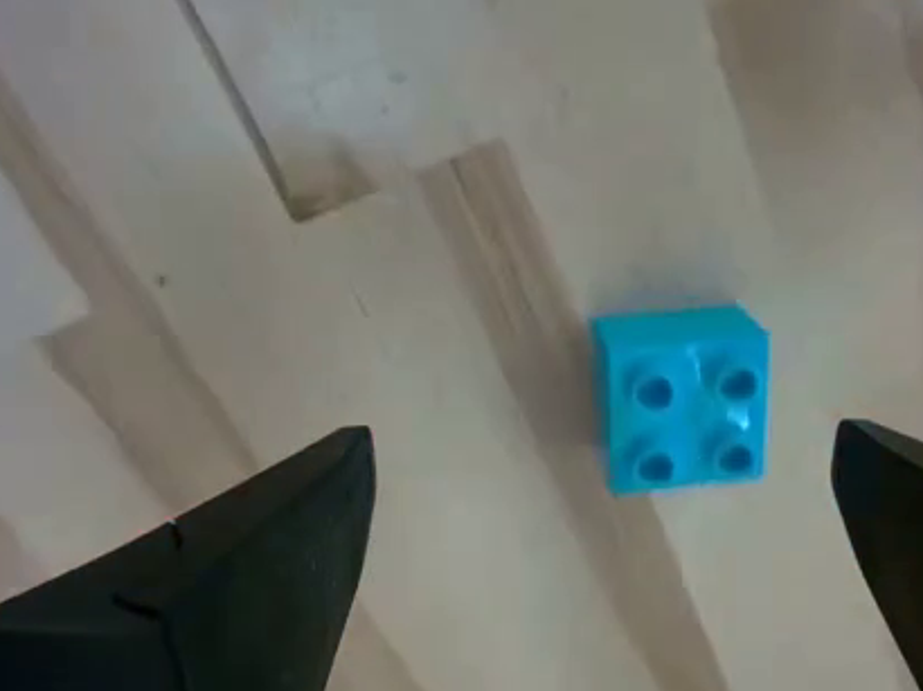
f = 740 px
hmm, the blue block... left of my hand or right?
From what I can see, right.
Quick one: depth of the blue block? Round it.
About 14 centimeters from the camera.
